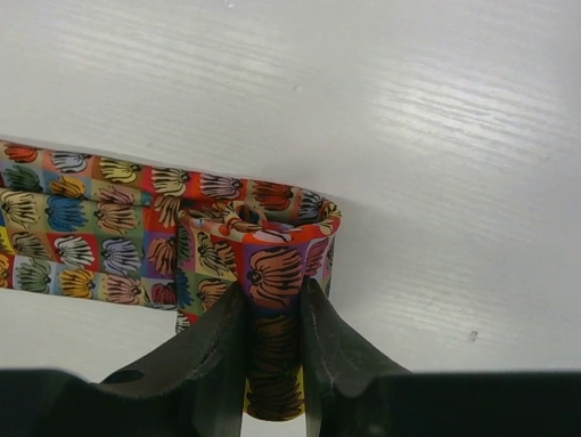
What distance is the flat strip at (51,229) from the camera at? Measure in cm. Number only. 19.6
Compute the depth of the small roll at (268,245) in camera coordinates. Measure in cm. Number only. 13.4
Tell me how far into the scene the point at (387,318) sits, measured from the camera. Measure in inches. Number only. 7.8
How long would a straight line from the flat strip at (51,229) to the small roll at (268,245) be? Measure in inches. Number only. 4.6
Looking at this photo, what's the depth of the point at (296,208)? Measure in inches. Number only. 7.2
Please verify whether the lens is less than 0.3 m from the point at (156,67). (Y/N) Y.
